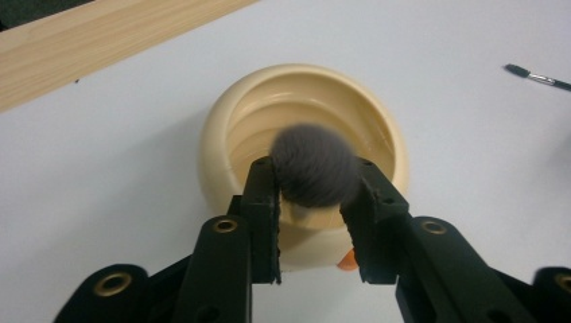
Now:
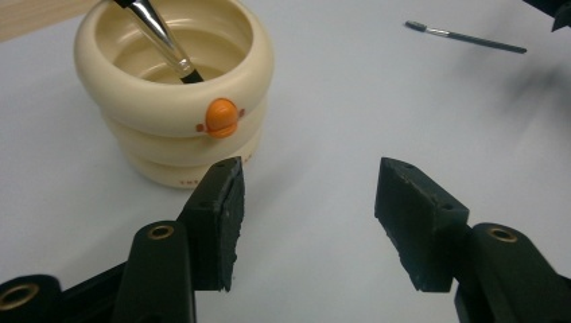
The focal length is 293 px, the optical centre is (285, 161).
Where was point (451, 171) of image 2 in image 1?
[548, 258]
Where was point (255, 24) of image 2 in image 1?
[402, 137]
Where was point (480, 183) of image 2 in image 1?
out of view
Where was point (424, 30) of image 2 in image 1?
[527, 76]
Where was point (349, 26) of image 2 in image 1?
[444, 68]
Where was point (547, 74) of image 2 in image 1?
out of view
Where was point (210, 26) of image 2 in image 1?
[334, 109]
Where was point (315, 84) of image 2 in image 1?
[409, 142]
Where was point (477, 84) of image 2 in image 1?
out of view
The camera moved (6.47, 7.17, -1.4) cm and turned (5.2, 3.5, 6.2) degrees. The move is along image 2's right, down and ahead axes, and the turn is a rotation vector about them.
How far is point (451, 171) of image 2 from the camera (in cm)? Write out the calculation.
Match in image 1: (548, 258)
Lens distortion: small
Corrected for the turn = (548, 258) rotated by (-5.2, -3.5, -6.2) degrees = (534, 255)
Disparity in y = 255 - 171 = 84 px
Pixels from centre = 255 - 161 = 94 px
Depth = (focal length * move down - pixels from centre * move ahead) / disparity = (293 * 7.17 - 94 * (-1.4)) / 84 = (2100.81 - (-131.6)) / 84 = 2232.41 / 84 = 26.6 cm
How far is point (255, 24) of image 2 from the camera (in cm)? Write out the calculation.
Match in image 1: (402, 137)
Lens distortion: small
Corrected for the turn = (402, 137) rotated by (-5.2, -3.5, -6.2) degrees = (379, 153)
Disparity in y = 153 - 24 = 129 px
Pixels from centre = 153 - 161 = -8 px
Depth = (focal length * move down - pixels from centre * move ahead) / disparity = (293 * 7.17 - (-8) * (-1.4)) / 129 = (2100.81 - 11.2) / 129 = 2089.61 / 129 = 16.2 cm
